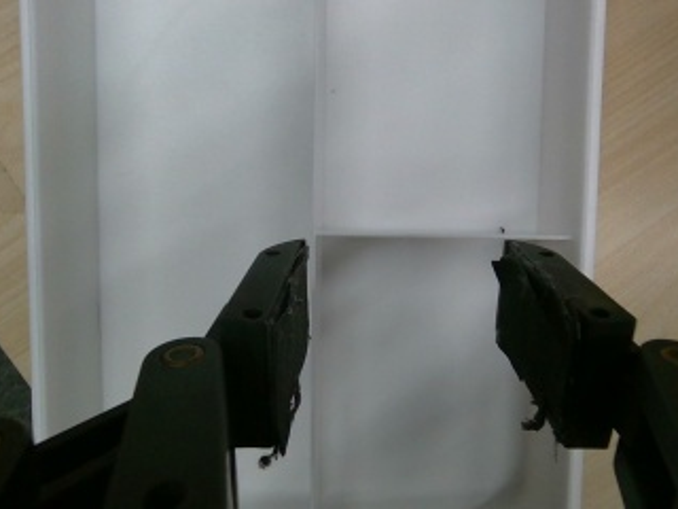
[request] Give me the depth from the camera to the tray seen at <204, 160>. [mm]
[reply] 157mm
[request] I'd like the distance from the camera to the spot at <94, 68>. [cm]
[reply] 15.7cm
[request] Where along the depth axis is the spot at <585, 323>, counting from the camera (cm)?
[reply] 7.2cm
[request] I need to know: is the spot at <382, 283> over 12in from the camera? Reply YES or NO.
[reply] NO
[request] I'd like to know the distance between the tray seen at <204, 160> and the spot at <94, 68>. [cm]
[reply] 4.7cm
